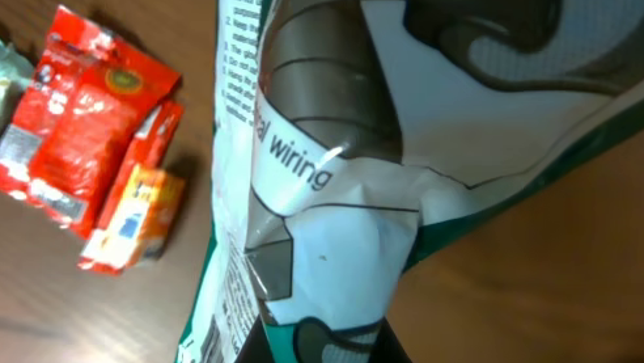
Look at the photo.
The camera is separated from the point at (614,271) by thirty-eight centimetres.
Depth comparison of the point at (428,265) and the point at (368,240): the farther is the point at (428,265).
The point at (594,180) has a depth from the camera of thirty-nine centimetres.
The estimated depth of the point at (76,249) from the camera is thirty-five centimetres.
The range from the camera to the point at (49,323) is thirty-five centimetres.
